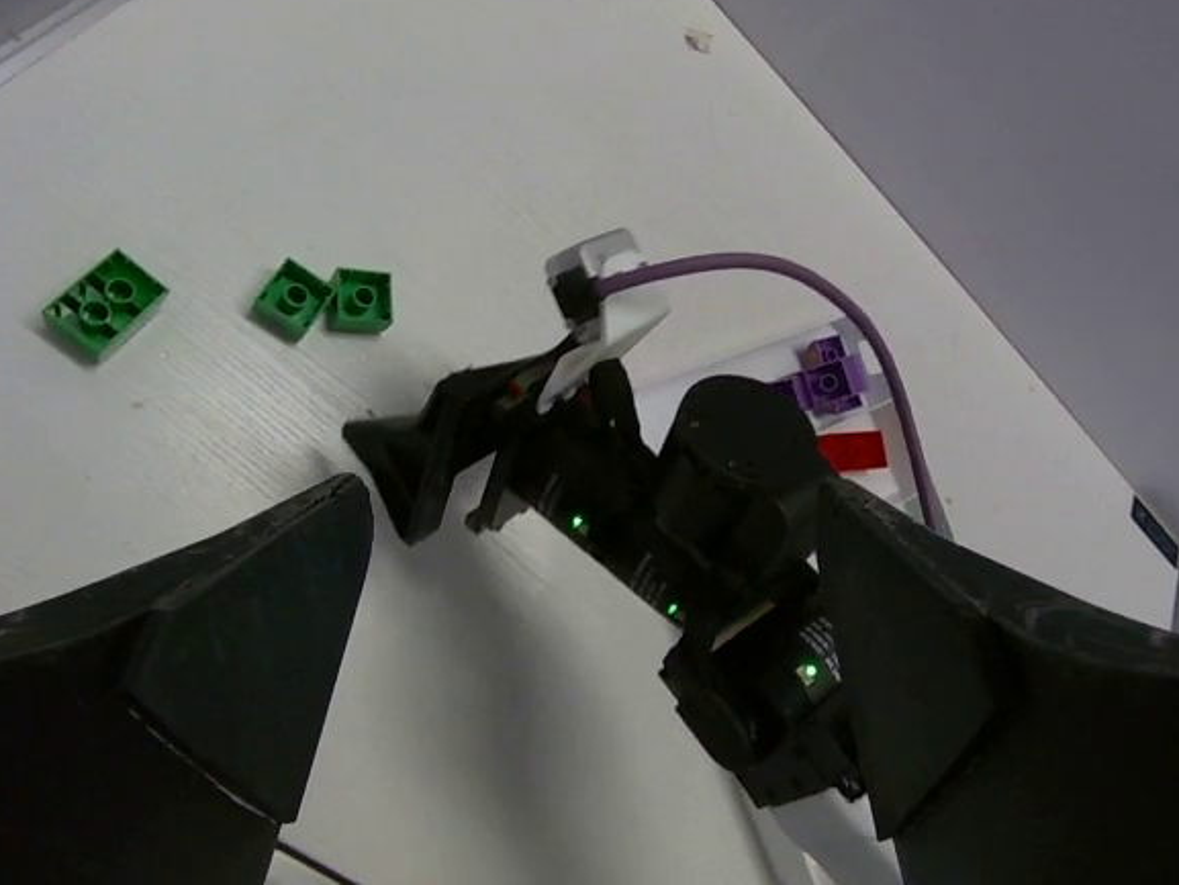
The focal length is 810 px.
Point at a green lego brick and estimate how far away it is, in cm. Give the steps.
Location: (117, 297)
Edges: (65, 342), (143, 272)
Apparent size = √((143 − 65)² + (342 − 272)²) = 105 px
True size ≈ 5.1 cm
Distance from the camera = focal length × true size / apparent size = 810 × 5.1 / 105 = 39.3 cm
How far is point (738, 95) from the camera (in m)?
0.700
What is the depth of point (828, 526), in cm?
13.6
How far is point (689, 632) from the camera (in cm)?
33.4
